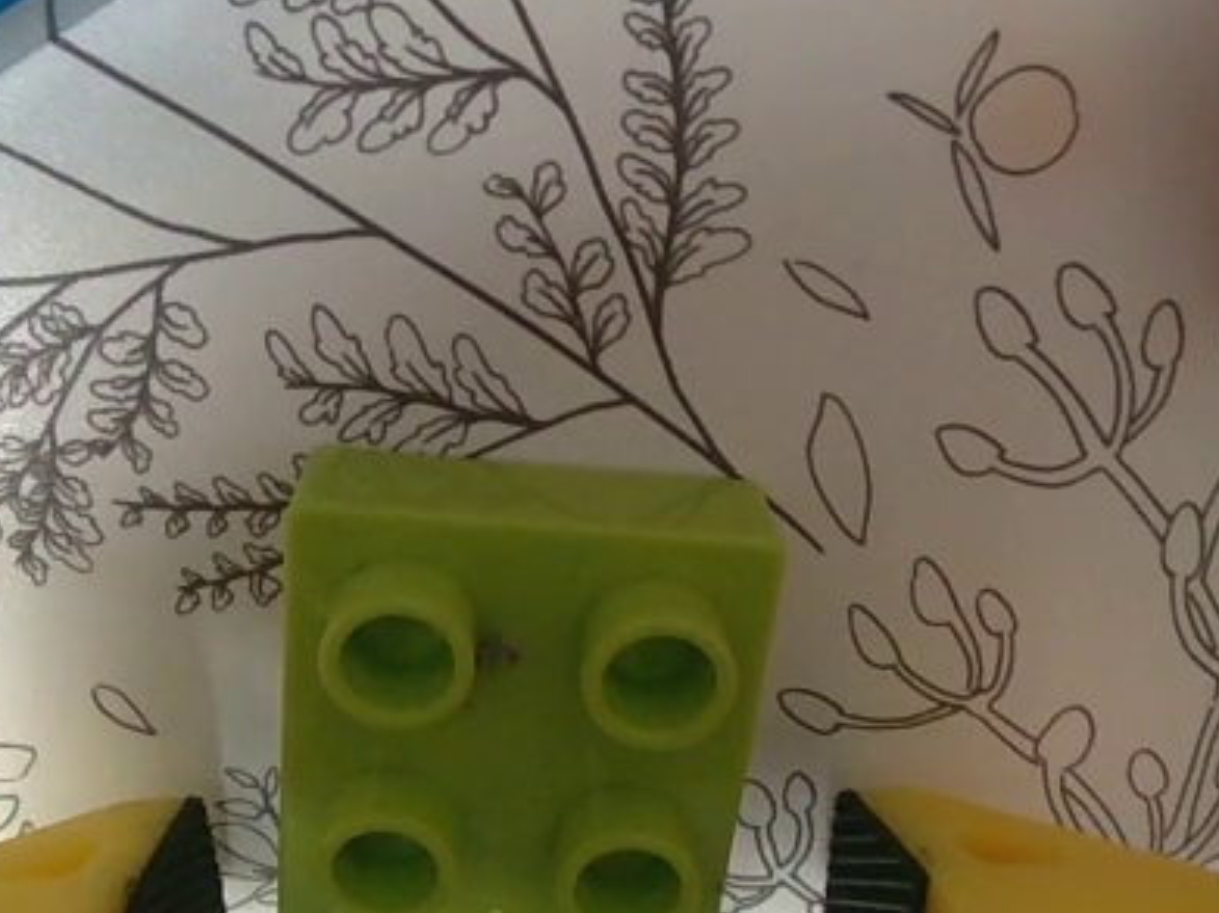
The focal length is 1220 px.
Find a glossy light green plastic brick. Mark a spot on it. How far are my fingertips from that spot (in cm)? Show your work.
Where the fingertips would meet: at (526, 852), depth ≈ 9.3 cm
Glossy light green plastic brick: at (525, 646), depth ≈ 7.6 cm
Forward = object depth − fingertip depth = 7.6 − 9.3 = -1.7 cm
Right of the fingertips ≈ 0.0 cm
Down from the fingertips ≈ -1.9 cm
Distance = √(forward² + right² + down²) = √((-1.7)² + 0.0² + (-1.9)²) = 2.5 cm
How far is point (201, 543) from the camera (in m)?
0.087
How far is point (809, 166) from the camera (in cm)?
7.7
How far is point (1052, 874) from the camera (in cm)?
7.5
